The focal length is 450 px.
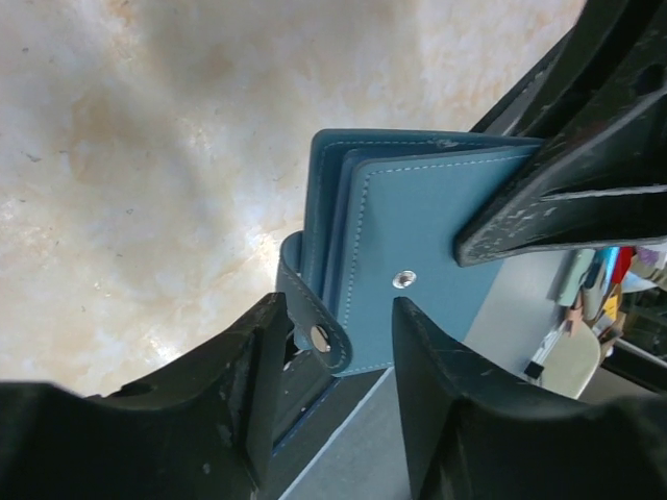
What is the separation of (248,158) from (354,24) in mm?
106

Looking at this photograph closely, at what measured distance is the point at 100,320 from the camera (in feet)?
0.74

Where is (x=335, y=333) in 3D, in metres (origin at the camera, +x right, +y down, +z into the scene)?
(0.001, 0.030, 0.161)

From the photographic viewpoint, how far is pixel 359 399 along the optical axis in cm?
42.3

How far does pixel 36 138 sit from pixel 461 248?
172 mm

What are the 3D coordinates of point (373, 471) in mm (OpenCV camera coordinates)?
(45, 250, 505)

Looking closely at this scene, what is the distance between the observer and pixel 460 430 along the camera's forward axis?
0.203 ft

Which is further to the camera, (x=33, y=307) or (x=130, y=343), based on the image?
(x=130, y=343)

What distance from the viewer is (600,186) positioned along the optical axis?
0.510 ft

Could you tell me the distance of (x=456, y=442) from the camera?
6.2cm

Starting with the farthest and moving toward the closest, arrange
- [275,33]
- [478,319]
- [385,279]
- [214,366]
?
[478,319] > [275,33] > [385,279] > [214,366]

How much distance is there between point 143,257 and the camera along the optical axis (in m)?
0.23

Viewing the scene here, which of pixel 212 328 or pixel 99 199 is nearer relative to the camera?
pixel 99 199

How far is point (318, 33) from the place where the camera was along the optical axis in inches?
10.05

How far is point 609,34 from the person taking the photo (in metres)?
0.14

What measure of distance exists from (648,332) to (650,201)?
594.8 centimetres

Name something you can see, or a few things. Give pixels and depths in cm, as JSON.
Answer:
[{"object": "snap strap", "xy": [316, 333], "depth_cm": 16.4}]

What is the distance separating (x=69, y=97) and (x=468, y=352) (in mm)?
183
